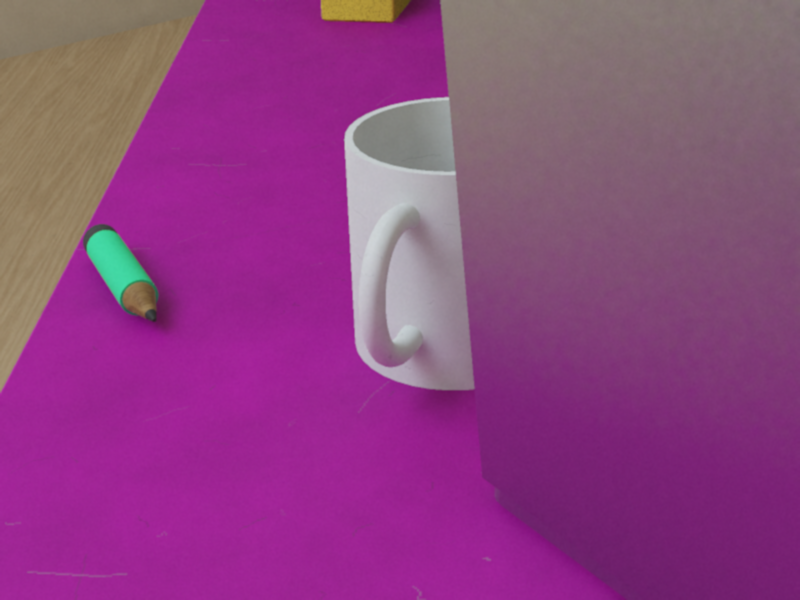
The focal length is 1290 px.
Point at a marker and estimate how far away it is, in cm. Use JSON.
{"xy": [121, 271], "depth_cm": 58.4}
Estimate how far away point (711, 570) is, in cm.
36.0
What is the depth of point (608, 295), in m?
0.35
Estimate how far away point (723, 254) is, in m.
0.31
